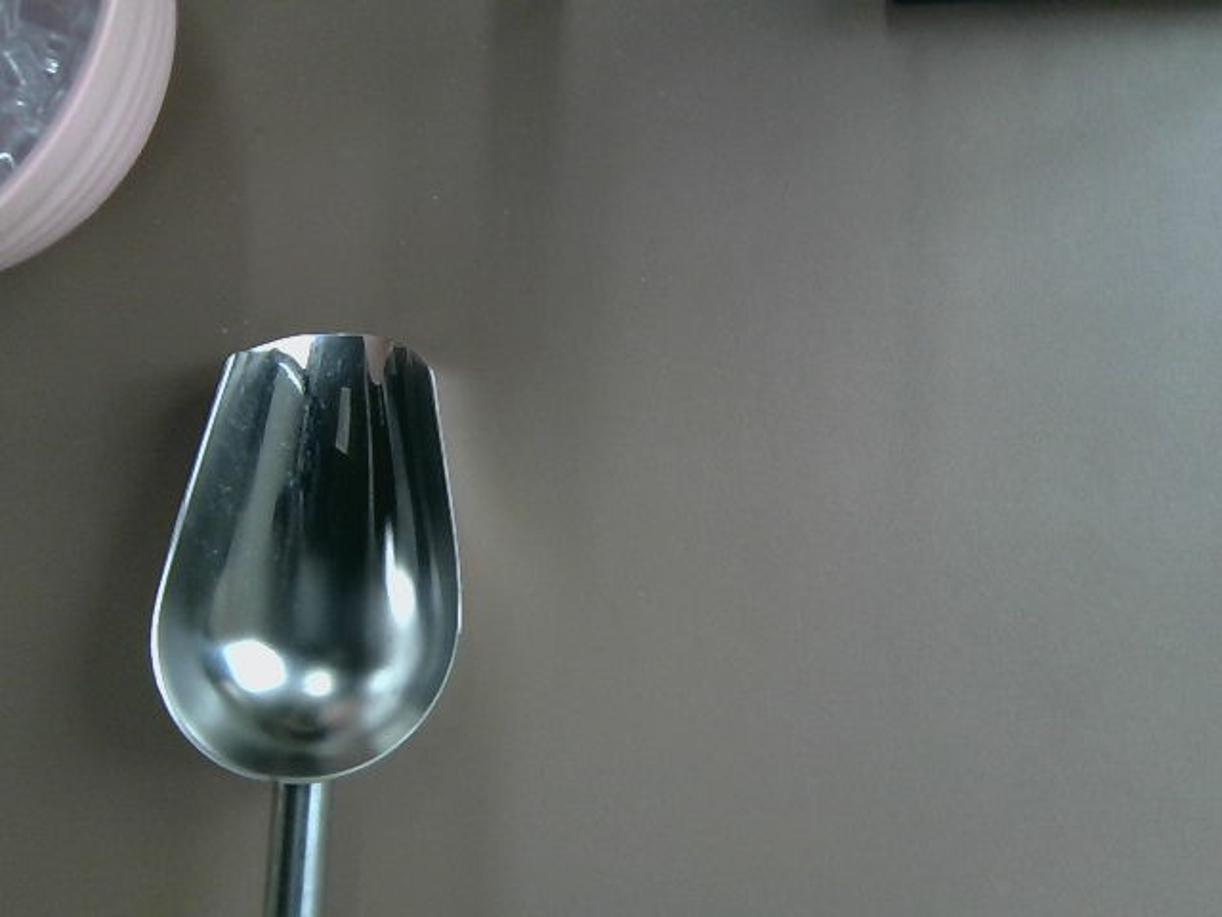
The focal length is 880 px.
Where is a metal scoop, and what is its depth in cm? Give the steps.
Location: (308, 619)
Opposite edges: (160, 583), (452, 660)
Apparent span = sqrt((452 - 160)^2 + (660 - 583)^2) = 302 px
Real span ≈ 9.6 cm
Distance from the camera = focal length * real span / apparent span = 880 * 9.6 / 302 = 28.0 cm
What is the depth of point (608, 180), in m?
0.31
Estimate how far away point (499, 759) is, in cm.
31.8
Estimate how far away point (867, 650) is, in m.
0.32
